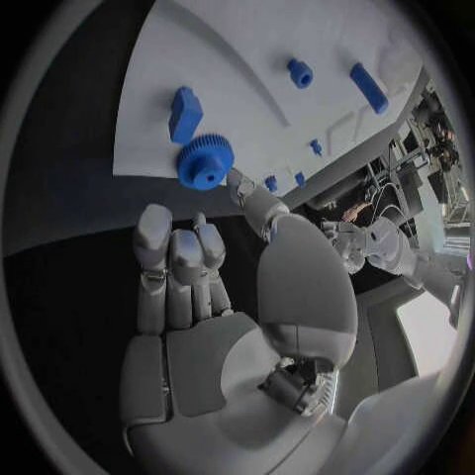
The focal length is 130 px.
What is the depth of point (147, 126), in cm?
7.1
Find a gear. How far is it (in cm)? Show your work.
Location: (206, 161)
Opposite edges: (205, 135), (205, 189)
Span in the image = 189 − 135 = 54 px
Physical span ≈ 4.5 cm
Depth = focal length × physical span / span in the image = 130 × 4.5 / 54 = 10.8 cm
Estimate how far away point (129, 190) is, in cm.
11.6
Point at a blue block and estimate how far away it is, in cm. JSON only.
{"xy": [184, 111], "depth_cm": 5.4}
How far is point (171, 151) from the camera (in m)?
0.102
